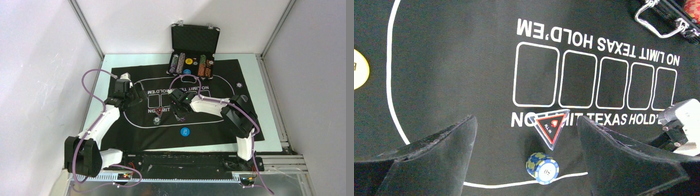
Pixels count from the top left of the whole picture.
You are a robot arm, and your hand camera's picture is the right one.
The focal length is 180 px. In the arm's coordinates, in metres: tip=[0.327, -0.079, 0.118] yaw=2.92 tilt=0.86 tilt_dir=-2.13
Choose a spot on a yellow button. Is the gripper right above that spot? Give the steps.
Yellow button: at (359, 69)
Spot straight below the gripper: (498, 104)
Gap right in the image: about -0.152 m
Gap up in the image: about 0.045 m
Image right, in the arm's axes = (cos(yaw), sin(yaw)) = (cos(2.92), sin(2.92)) = (-0.976, 0.220)
Image up, in the arm's axes = (-sin(yaw), cos(yaw)) = (-0.220, -0.976)
Move = gap right * image right + gap up * image up = -0.152 * (-0.976, 0.220) + 0.045 * (-0.220, -0.976) = (0.138, -0.077) m
New position = tip + move = (0.327, -0.079) + (0.138, -0.077) = (0.465, -0.156) m
Length of the move = sqrt(0.138^2 + (-0.077)^2) = 0.158 m
Lined up (within 0.02 m)? 0.158 >= 0.02, so no
